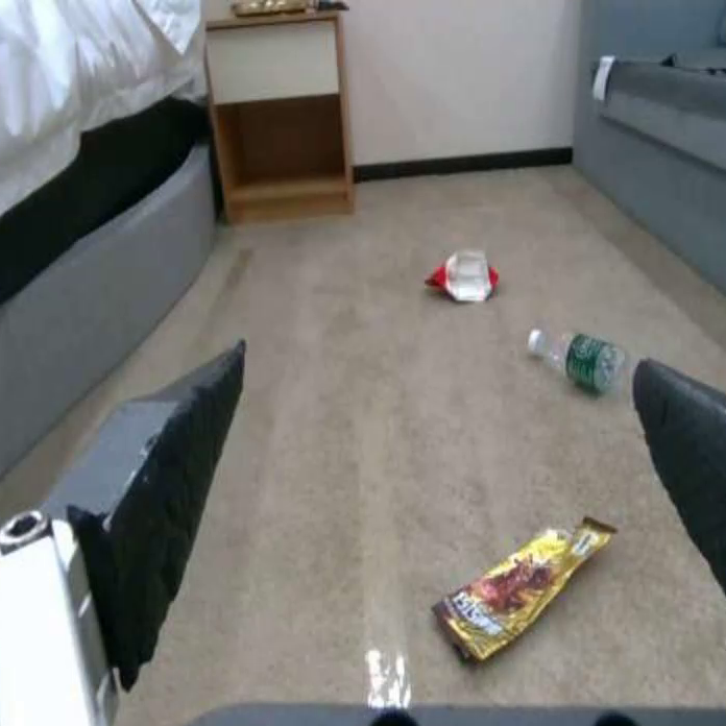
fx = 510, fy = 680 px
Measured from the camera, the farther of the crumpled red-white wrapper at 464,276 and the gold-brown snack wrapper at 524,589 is the crumpled red-white wrapper.
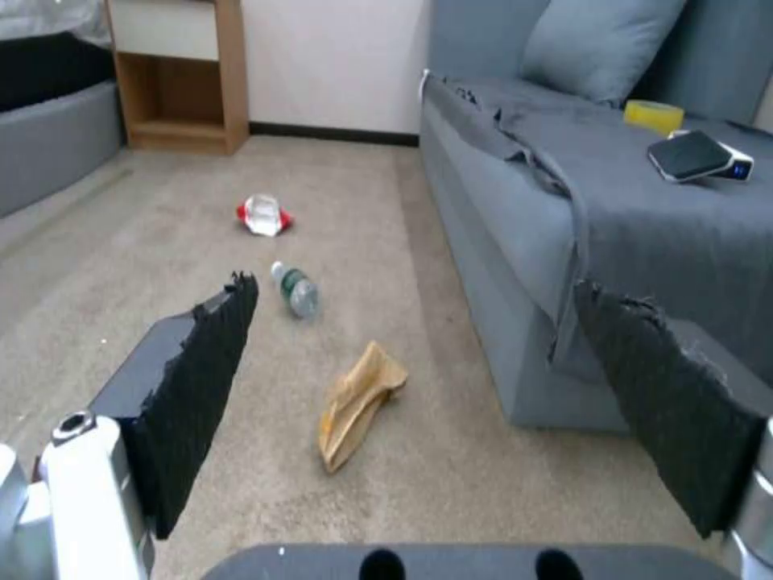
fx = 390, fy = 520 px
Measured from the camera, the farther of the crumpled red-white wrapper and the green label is the crumpled red-white wrapper.
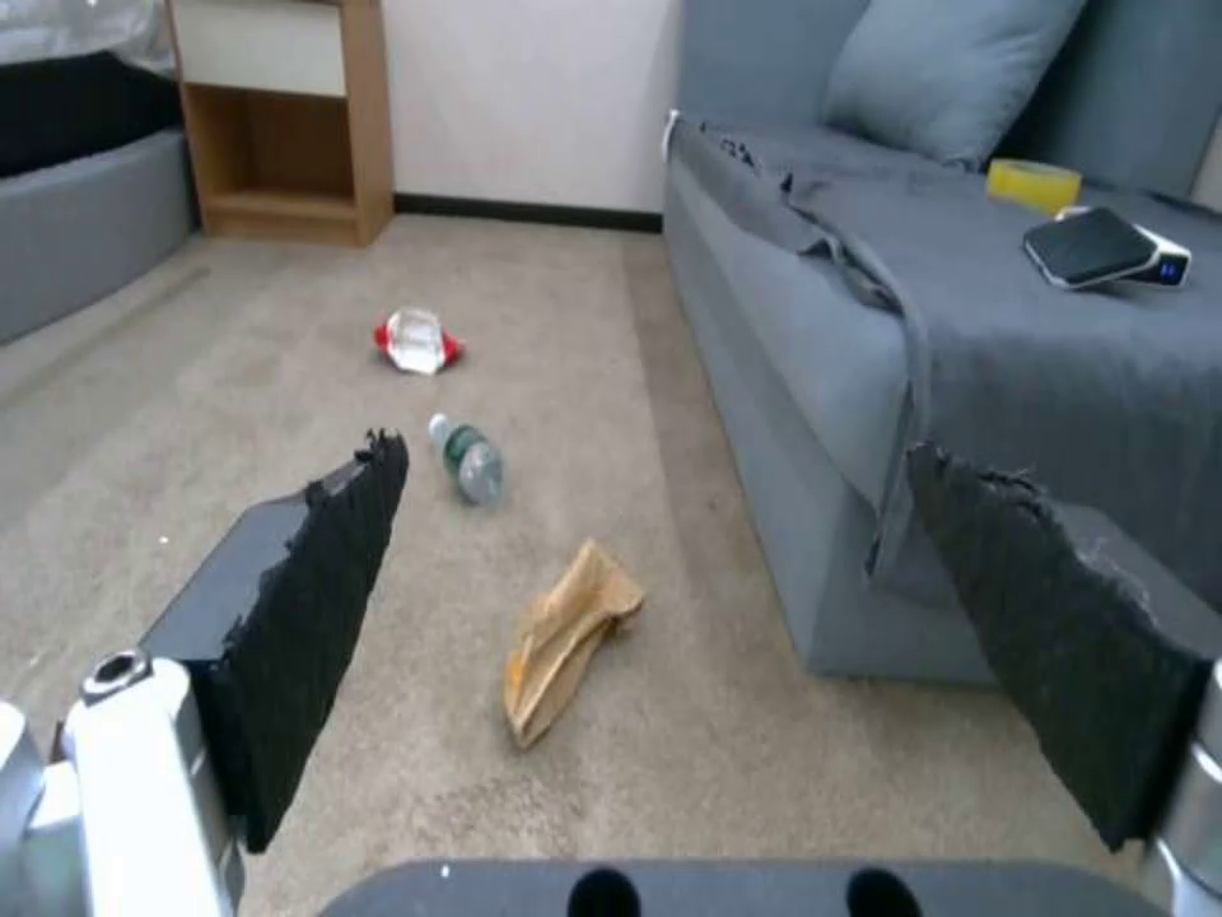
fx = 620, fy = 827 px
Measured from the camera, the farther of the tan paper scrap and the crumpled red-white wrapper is the crumpled red-white wrapper.
